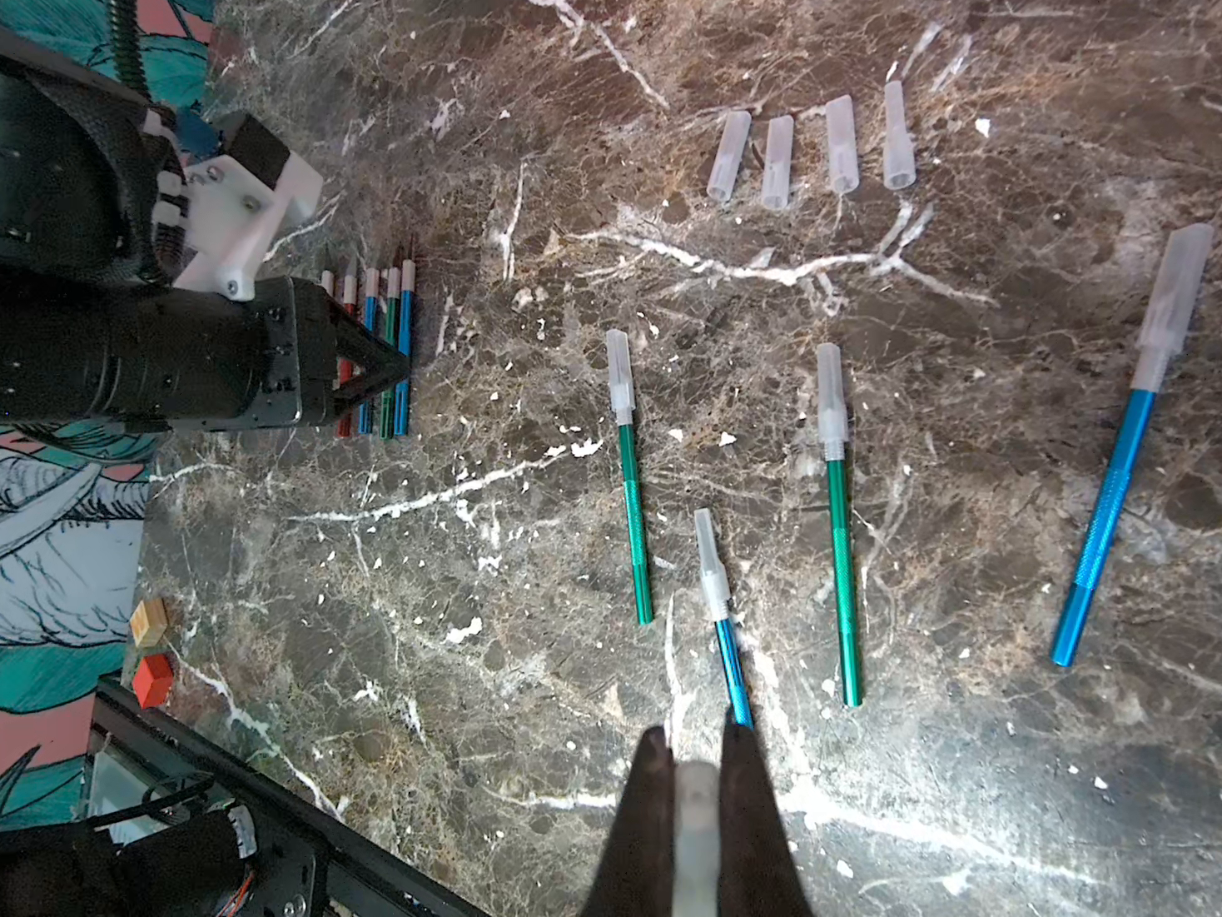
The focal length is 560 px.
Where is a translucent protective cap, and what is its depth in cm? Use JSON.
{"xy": [621, 381], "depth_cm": 29.8}
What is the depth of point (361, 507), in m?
0.402
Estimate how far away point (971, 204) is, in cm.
23.2
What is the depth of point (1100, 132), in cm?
21.3
